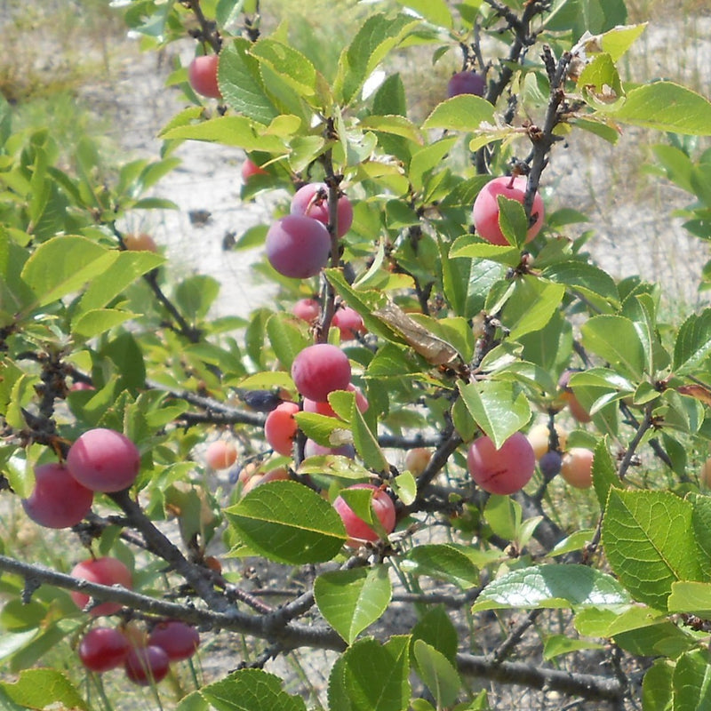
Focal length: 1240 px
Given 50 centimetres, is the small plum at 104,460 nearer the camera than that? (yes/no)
Yes

